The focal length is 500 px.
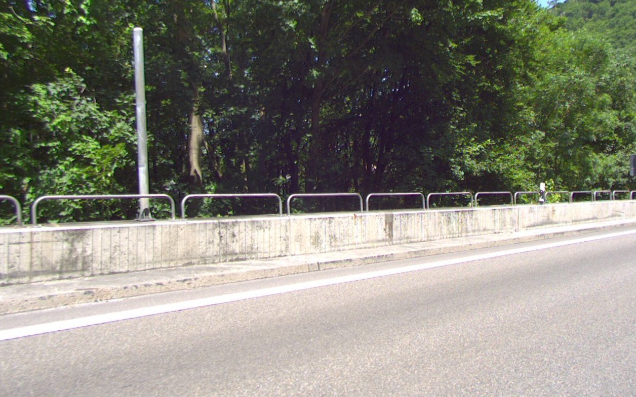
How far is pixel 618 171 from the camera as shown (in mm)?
36185

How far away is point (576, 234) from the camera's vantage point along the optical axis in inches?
588

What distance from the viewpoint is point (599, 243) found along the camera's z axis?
42.3ft

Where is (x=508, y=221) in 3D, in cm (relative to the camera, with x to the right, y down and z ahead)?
(539, 61, 1432)

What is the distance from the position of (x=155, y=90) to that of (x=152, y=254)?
19.5 feet

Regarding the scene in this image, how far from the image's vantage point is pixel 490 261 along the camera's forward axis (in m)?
9.73

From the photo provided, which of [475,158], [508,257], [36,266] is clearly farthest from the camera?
[475,158]

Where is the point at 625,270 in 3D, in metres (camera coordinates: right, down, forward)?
(5.21, 1.18, 8.66)

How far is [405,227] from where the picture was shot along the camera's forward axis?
1133 centimetres

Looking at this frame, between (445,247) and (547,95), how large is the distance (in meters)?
19.4

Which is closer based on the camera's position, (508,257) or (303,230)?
(303,230)

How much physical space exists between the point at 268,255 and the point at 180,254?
1.67 m

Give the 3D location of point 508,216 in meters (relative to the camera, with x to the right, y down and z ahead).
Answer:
(5.37, 0.47, 14.30)

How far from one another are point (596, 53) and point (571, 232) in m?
15.1

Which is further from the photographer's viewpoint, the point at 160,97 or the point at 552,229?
the point at 552,229

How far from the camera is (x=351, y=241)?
10.2 meters

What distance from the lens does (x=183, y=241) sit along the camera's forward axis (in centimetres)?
779

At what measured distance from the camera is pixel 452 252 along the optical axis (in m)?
11.0

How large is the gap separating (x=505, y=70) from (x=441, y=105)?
159 inches

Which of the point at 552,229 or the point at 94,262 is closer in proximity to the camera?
the point at 94,262

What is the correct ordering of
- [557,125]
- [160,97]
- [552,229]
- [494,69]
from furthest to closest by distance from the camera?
1. [557,125]
2. [494,69]
3. [552,229]
4. [160,97]

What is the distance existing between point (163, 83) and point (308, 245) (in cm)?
600

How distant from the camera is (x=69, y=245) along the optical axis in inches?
264
